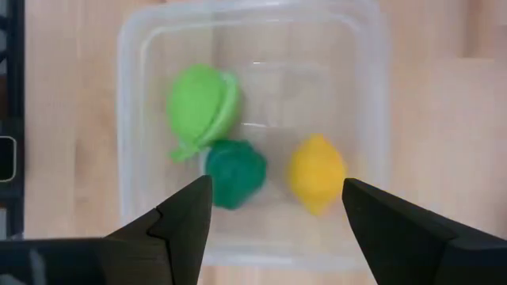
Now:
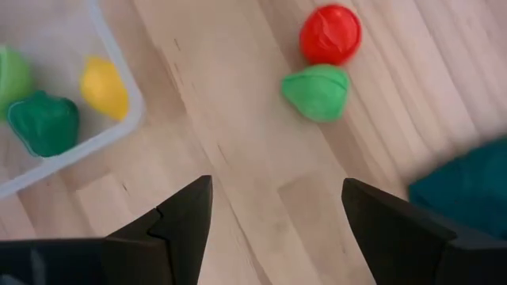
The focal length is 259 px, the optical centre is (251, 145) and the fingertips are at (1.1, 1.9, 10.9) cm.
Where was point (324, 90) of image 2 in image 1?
out of view
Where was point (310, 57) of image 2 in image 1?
out of view
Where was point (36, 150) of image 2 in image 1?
[216, 198]
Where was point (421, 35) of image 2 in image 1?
out of view
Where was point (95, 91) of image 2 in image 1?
[304, 181]
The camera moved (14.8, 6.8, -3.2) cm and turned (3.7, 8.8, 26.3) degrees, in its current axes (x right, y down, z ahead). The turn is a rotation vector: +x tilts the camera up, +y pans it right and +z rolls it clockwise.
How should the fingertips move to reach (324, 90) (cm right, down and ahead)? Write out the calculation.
Match in image 1: out of view, so can't triangulate
Depth by eye ≈ 21.4 cm
Right of the camera = (x - centre x) * depth / focal length = (324 - 251) * 21.4 / 259 = 6.0 cm
Down from the camera = (y - centre y) * depth / focal length = (90 - 145) * 21.4 / 259 = -4.5 cm
Offset = (right, down, depth) - fingertips = (6.0, -4.5, 21.4) - (1.1, 1.9, 10.9) = (4.9, -6.4, 10.5) cm
Would the fingertips close on that exact spot? no
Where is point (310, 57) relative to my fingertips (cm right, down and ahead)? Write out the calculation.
Match in image 1: out of view, so can't triangulate
Depth by eye ≈ 23.7 cm
Right of the camera = (x - centre x) * depth / focal length = (310 - 251) * 23.7 / 259 = 5.4 cm
Down from the camera = (y - centre y) * depth / focal length = (57 - 145) * 23.7 / 259 = -8.1 cm
Offset = (right, down, depth) - fingertips = (5.4, -8.1, 23.7) - (1.1, 1.9, 10.9) = (4.3, -10.0, 12.8) cm
Would the fingertips close on that exact spot? no
